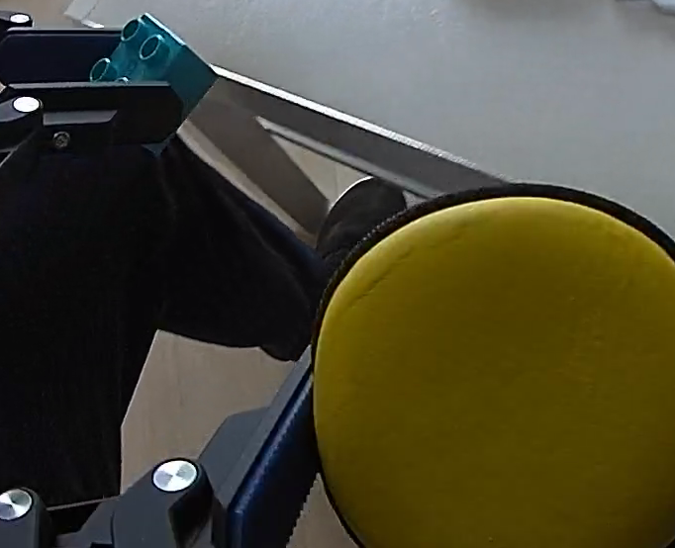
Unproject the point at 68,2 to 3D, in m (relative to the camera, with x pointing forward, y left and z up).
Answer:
(1.236, 0.674, 0.588)

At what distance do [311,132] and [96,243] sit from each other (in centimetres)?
12.9

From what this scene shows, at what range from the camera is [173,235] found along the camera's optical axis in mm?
370

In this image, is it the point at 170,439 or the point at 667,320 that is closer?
the point at 667,320

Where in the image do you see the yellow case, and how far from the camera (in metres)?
[520, 402], 0.091 metres

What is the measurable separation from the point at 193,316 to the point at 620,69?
0.322 m

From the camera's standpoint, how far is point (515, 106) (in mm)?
252

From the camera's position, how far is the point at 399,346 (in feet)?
0.321

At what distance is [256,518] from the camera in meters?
0.082

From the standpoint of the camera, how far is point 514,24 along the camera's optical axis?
0.868ft

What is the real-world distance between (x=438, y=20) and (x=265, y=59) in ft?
0.314

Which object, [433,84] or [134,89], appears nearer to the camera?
[134,89]

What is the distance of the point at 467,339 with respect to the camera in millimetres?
94

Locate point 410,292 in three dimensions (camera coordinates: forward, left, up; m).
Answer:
(0.098, -0.012, -0.003)

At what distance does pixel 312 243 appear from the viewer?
30.64 inches

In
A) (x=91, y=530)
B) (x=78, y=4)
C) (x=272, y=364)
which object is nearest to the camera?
(x=91, y=530)

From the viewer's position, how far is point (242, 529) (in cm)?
7.8

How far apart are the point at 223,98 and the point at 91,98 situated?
0.216 m
